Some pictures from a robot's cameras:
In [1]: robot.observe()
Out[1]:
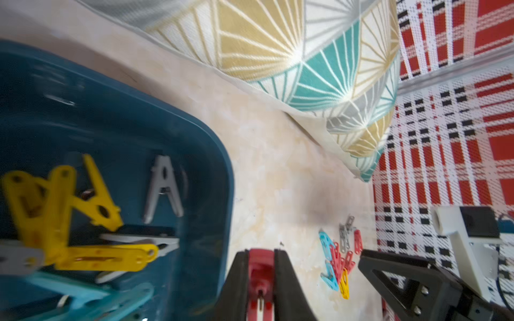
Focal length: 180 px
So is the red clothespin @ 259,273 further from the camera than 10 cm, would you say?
No.
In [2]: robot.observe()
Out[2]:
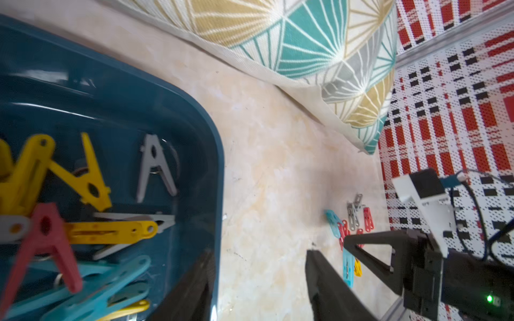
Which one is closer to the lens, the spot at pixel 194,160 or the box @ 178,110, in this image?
The box @ 178,110.
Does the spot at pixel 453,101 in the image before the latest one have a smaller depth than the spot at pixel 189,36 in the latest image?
No.
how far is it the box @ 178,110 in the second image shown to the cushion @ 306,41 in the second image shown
12.7 cm.
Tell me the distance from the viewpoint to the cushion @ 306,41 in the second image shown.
16.5 cm.
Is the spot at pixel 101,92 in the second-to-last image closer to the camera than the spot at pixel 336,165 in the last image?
Yes.
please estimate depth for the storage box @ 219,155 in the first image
14.9 cm.
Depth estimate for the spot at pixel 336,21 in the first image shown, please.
15.6 cm.
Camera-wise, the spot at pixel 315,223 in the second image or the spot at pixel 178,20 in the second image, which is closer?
The spot at pixel 178,20 in the second image.
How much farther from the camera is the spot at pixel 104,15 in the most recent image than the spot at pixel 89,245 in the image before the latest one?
3.3 cm.
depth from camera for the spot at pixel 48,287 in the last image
11.6 cm.
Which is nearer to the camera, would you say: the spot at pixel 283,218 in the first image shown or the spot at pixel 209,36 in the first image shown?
The spot at pixel 209,36 in the first image shown.
